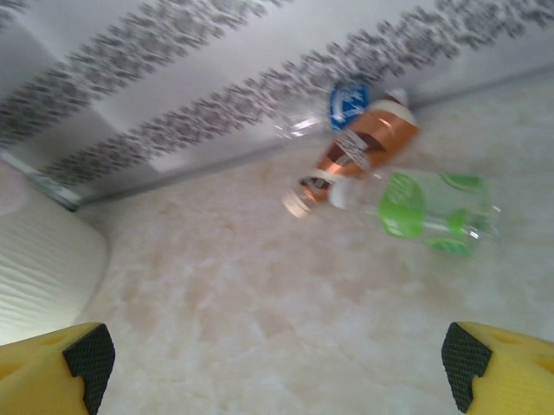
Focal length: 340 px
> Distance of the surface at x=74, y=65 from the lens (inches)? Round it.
19 inches
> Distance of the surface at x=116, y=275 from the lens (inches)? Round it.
21 inches
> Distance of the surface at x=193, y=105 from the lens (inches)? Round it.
20 inches
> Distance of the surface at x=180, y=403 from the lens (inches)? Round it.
14 inches
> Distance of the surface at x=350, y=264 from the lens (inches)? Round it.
13 inches
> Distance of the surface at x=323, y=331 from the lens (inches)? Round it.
12 inches
